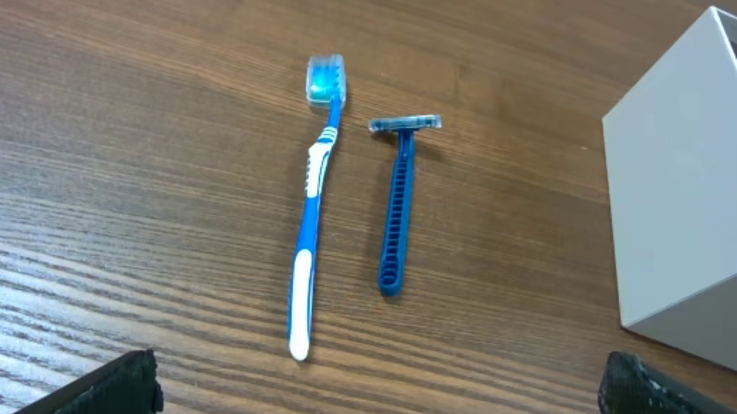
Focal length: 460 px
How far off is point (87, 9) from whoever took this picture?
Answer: 0.282 metres
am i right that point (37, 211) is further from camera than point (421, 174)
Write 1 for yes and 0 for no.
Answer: 0
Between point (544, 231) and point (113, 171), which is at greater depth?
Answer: Point (544, 231)
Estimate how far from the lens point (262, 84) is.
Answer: 0.285 metres
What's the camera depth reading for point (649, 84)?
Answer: 0.308 metres
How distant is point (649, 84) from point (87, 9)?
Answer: 0.364 metres
